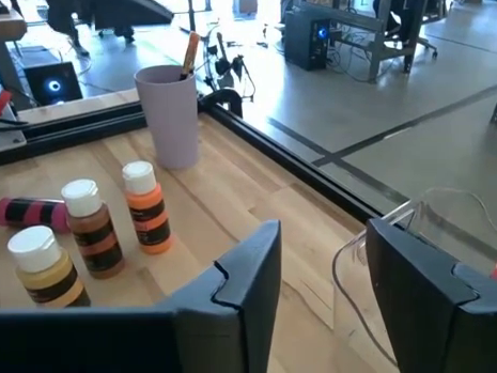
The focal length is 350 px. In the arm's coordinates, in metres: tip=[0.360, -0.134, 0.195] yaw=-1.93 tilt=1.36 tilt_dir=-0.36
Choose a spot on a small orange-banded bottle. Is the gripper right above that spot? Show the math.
Small orange-banded bottle: at (142, 189)
Going straight down, the gripper lands: below the picture
Offset right in the picture ≈ -0.158 m
Offset up in the picture ≈ 0.186 m
Picture right, in the arm's axes = (cos(yaw), sin(yaw)) = (cos(-1.93), sin(-1.93)) = (-0.352, -0.936)
Picture up, in the arm's axes = (-sin(yaw), cos(yaw)) = (0.936, -0.352)
Move = offset right × picture right + offset up × picture up = -0.158 × (-0.352, -0.936) + 0.186 × (0.936, -0.352) = (0.230, 0.082) m
Goal = tip + move = (0.360, -0.134) + (0.230, 0.082) = (0.590, -0.052) m
Distance to move = √(0.230² + 0.082²) = 0.244 m
Lined up (within 0.02 m)? 0.244 ≥ 0.02, so no
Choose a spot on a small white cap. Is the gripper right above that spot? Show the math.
Small white cap: at (33, 245)
Going straight down, the gripper lands: below the picture
Offset right in the picture ≈ -0.197 m
Offset up in the picture ≈ 0.096 m
Picture right, in the arm's axes = (cos(yaw), sin(yaw)) = (cos(-1.93), sin(-1.93)) = (-0.352, -0.936)
Picture up, in the arm's axes = (-sin(yaw), cos(yaw)) = (0.936, -0.352)
Move = offset right × picture right + offset up × picture up = -0.197 × (-0.352, -0.936) + 0.096 × (0.936, -0.352) = (0.159, 0.151) m
Goal = tip + move = (0.360, -0.134) + (0.159, 0.151) = (0.519, 0.017) m
Distance to move = √(0.159² + 0.151²) = 0.219 m
Lined up (within 0.02 m)? 0.219 ≥ 0.02, so no
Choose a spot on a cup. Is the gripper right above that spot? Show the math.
Cup: at (168, 98)
Going straight down, the gripper lands: below the picture
Offset right in the picture ≈ -0.176 m
Offset up in the picture ≈ 0.344 m
Picture right, in the arm's axes = (cos(yaw), sin(yaw)) = (cos(-1.93), sin(-1.93)) = (-0.352, -0.936)
Picture up, in the arm's axes = (-sin(yaw), cos(yaw)) = (0.936, -0.352)
Move = offset right × picture right + offset up × picture up = -0.176 × (-0.352, -0.936) + 0.344 × (0.936, -0.352) = (0.384, 0.044) m
Goal = tip + move = (0.360, -0.134) + (0.384, 0.044) = (0.744, -0.090) m
Distance to move = √(0.384² + 0.044²) = 0.387 m
Lined up (within 0.02 m)? 0.387 ≥ 0.02, so no
